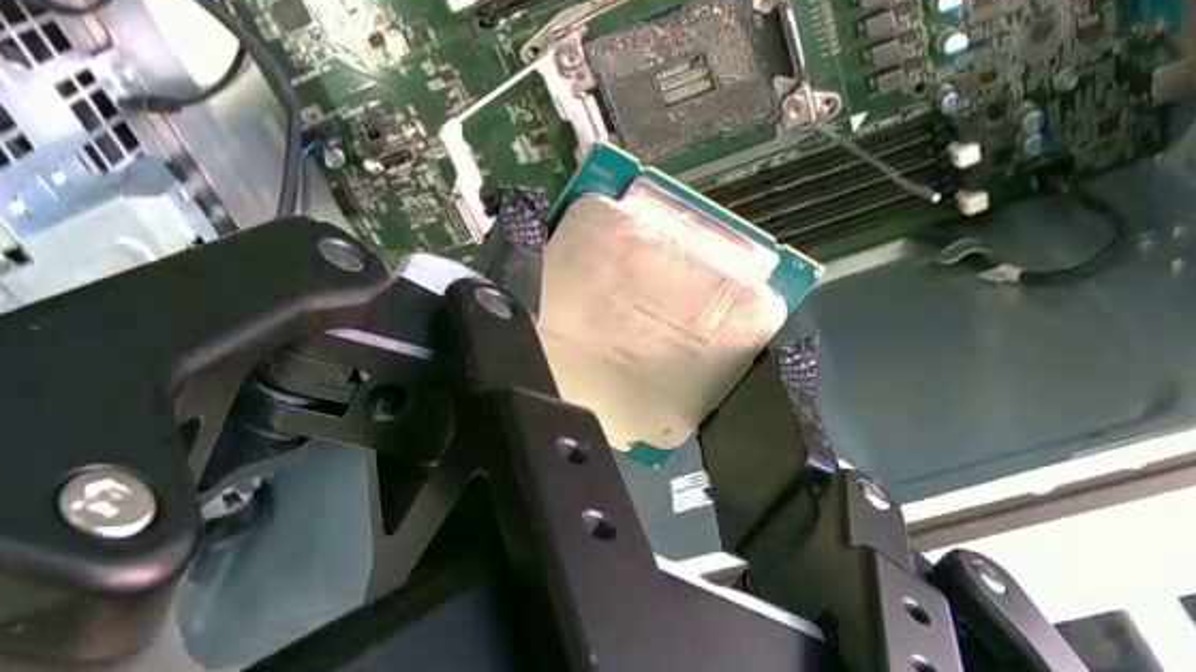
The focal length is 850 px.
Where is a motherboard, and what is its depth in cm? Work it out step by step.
Position in the image: (865, 54)
Edge pixels: (285, 62), (1175, 62)
Apparent size = 1175 - 285 = 890 px
Real size ≈ 30.6 cm
Distance from the camera = focal length · real size / apparent size = 850 · 30.6 / 890 = 29.2 cm
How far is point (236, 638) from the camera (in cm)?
29.9
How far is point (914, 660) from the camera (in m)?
0.09
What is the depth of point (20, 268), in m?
0.27
